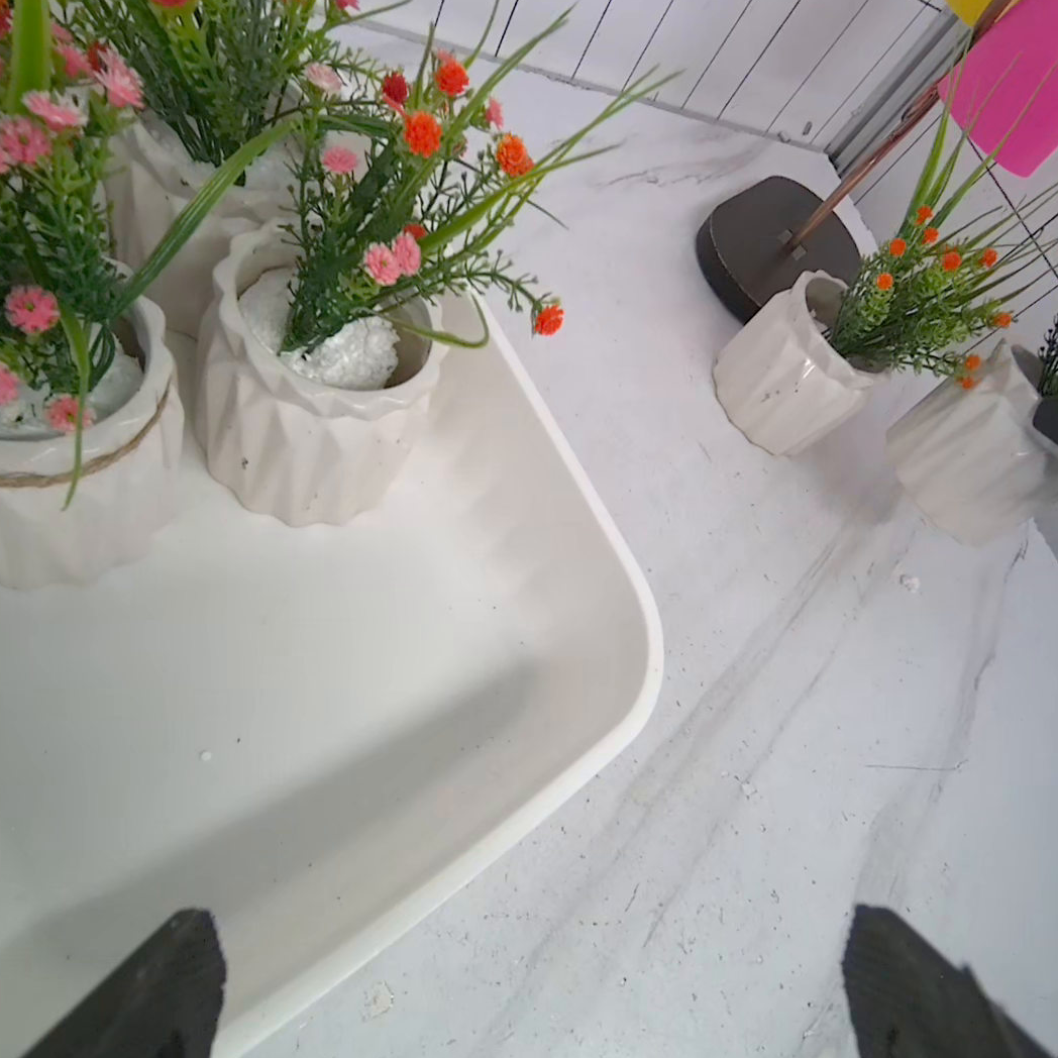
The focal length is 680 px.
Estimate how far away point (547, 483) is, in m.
0.292
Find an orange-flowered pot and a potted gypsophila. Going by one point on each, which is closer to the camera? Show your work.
Orange-flowered pot: pixel (790, 380), depth ≈ 42.9 cm
Potted gypsophila: pixel (975, 458), depth ≈ 38.6 cm
Compare the depths: 38.6 < 42.9
Closer: potted gypsophila
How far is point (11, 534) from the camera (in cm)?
20.5
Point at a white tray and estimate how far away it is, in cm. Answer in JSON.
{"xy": [301, 701], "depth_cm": 26.8}
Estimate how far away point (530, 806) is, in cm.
22.1
